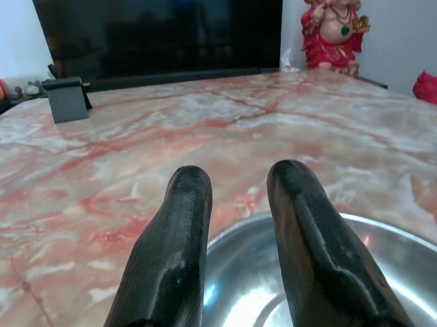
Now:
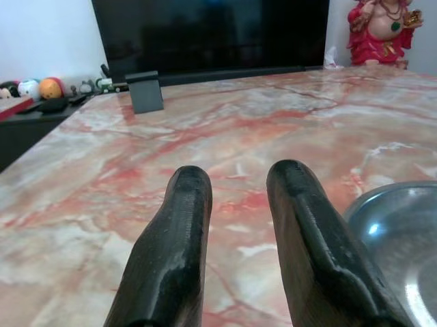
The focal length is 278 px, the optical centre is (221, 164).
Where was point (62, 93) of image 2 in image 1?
[5, 95]
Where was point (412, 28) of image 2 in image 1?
[360, 32]
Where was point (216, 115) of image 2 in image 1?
[139, 125]
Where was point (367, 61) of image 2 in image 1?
[320, 64]
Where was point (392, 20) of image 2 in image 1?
[342, 25]
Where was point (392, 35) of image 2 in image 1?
[343, 39]
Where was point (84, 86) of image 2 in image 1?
[30, 88]
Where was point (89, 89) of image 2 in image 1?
[36, 91]
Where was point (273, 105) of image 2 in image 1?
[201, 114]
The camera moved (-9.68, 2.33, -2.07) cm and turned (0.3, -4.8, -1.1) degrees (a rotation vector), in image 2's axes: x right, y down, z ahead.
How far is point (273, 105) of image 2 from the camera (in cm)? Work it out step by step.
In image 1: (201, 114)
Lens distortion: small
Corrected for the turn = (201, 114) rotated by (-0.3, 4.8, 1.1) degrees = (225, 115)
Shift in x = 225 - 273 = -48 px
Pixels from centre = 225 - 221 = 4 px
Depth = (focal length · move right - pixels from centre · move ahead) / shift = (278 · (-9.68) - 4 · (-2.07)) / (-48) = (-2691.04 - (-8.28)) / (-48) = -2682.76 / (-48) = 55.9 cm
